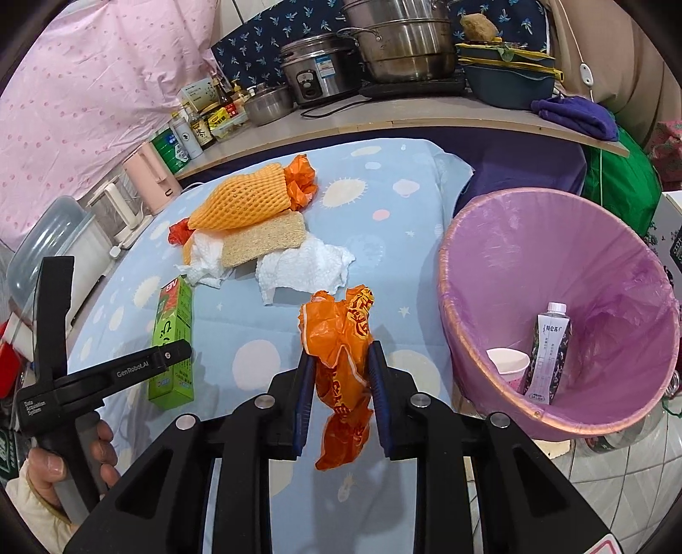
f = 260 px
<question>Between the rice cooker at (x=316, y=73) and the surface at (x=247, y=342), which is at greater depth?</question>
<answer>the rice cooker at (x=316, y=73)</answer>
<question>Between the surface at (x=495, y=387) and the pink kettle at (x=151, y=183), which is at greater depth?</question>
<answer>the pink kettle at (x=151, y=183)</answer>
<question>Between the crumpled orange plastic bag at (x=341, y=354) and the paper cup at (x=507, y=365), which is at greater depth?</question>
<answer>the paper cup</answer>
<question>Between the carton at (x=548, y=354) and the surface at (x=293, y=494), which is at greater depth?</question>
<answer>the carton at (x=548, y=354)</answer>
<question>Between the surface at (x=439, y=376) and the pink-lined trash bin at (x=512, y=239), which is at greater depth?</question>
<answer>the pink-lined trash bin at (x=512, y=239)</answer>
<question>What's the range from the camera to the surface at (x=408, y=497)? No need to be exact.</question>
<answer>0.12 meters</answer>
